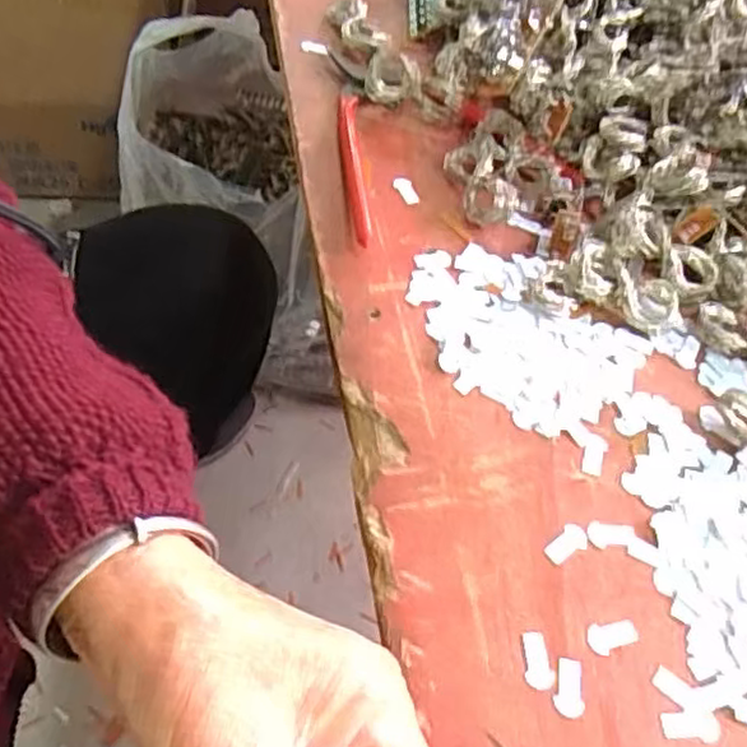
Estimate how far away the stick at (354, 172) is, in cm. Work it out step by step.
Opposite edges: (345, 94), (361, 249)
Real size ≈ 7.9 cm
Size in pixels = sqrt((361 - 345)^2 + (249 - 94)^2) = 156 px
Focal length ≈ 760 px
Depth = focal length * real size / size in pixels = 760 * 7.9 / 156 = 38.5 cm
